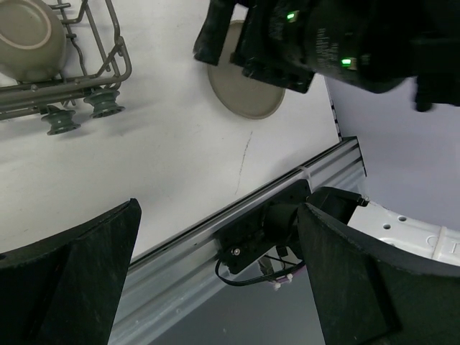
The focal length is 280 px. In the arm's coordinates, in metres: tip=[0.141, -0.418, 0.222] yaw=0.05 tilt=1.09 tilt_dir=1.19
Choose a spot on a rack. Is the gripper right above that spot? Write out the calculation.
Rack: pixel (23, 98)
Going straight down, the gripper lands at: (110, 197)
Error right in the picture ≈ -0.084 m
Error up in the picture ≈ 0.073 m
Picture right, in the arm's axes = (cos(yaw), sin(yaw)) = (cos(0.05), sin(0.05)) = (0.999, 0.050)
Picture up, in the arm's axes = (-sin(yaw), cos(yaw)) = (-0.050, 0.999)
Move = error right · picture right + error up · picture up = -0.084 · (0.999, 0.050) + 0.073 · (-0.050, 0.999) = (-0.088, 0.069) m
Target = tip + move = (0.141, -0.418) + (-0.088, 0.069) = (0.053, -0.349) m
Distance to move = √((-0.088)² + 0.069²) = 0.112 m
Lined up (within 0.02 m)? 0.112 ≥ 0.02, so no
